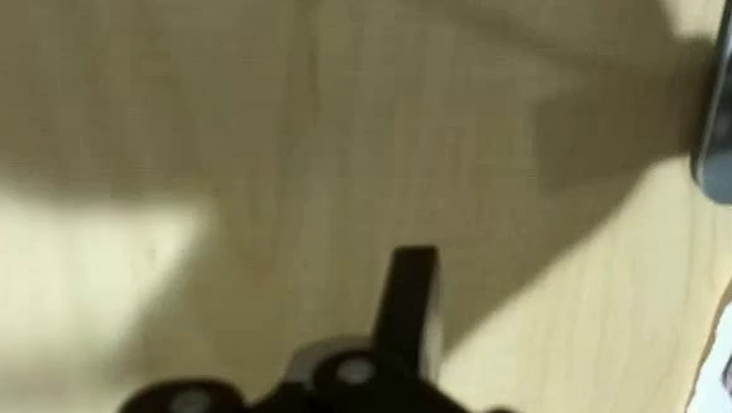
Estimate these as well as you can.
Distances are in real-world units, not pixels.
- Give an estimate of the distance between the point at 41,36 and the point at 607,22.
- Best guess: 12.4 cm.
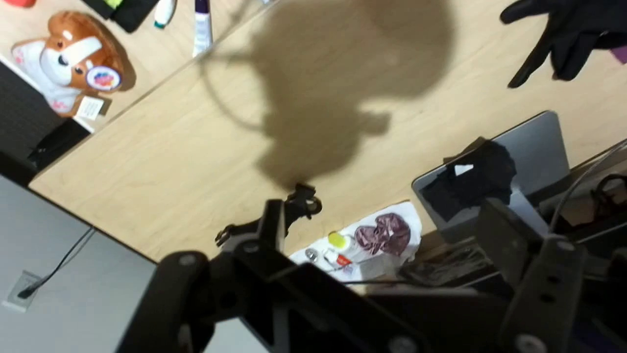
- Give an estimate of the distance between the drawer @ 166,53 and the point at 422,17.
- Best guess: 34.1 cm.
